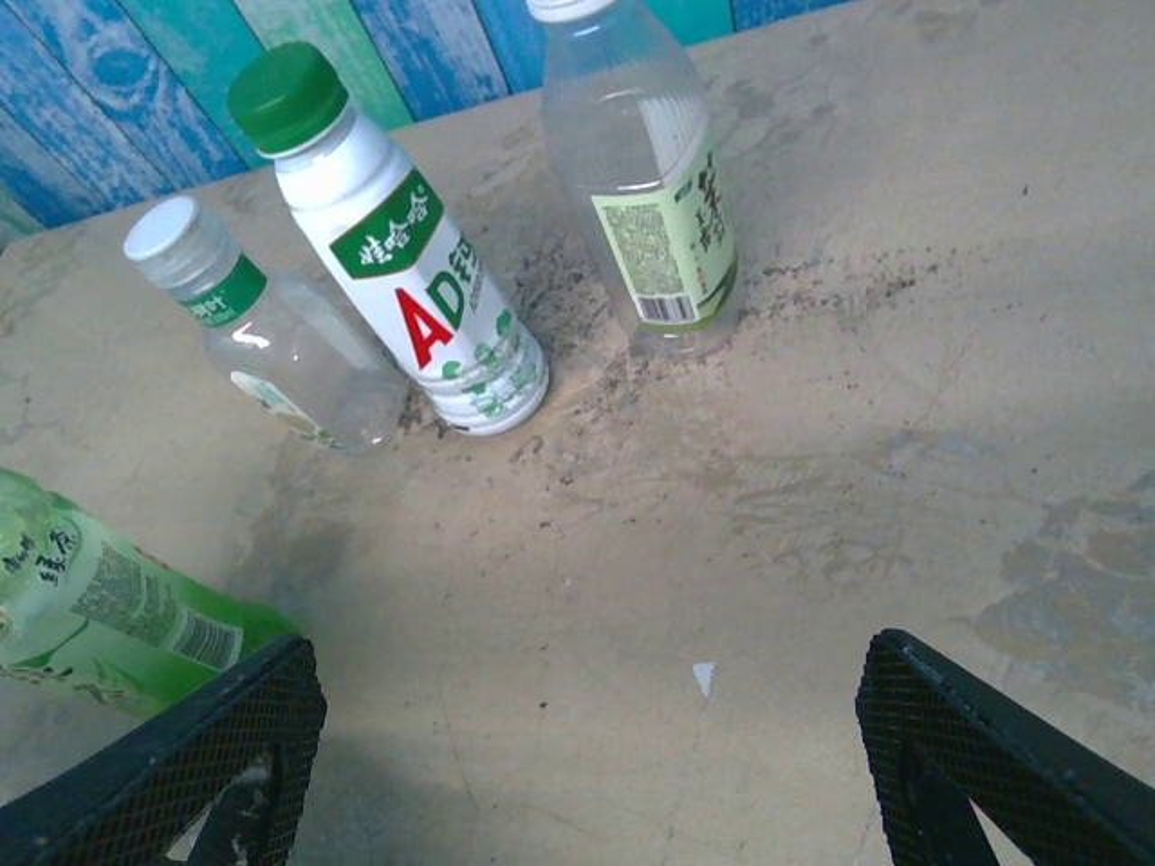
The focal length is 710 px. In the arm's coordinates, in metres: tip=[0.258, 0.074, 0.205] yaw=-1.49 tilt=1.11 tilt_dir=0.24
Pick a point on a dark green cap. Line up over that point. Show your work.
Dark green cap: at (286, 94)
Spot straight below the gripper: (764, 822)
Offset right in the image ≈ -0.111 m
Offset up in the image ≈ 0.205 m
Image right, in the arm's axes = (cos(yaw), sin(yaw)) = (cos(-1.49), sin(-1.49)) = (0.081, -0.997)
Image up, in the arm's axes = (-sin(yaw), cos(yaw)) = (0.997, 0.081)
Move = offset right · image right + offset up · image up = -0.111 · (0.081, -0.997) + 0.205 · (0.997, 0.081) = (0.195, 0.127) m
Goal = tip + move = (0.258, 0.074) + (0.195, 0.127) = (0.453, 0.201) m
Distance to move = √(0.195² + 0.127²) = 0.233 m
Lined up already (within 0.02 m)? 0.233 ≥ 0.02, so no
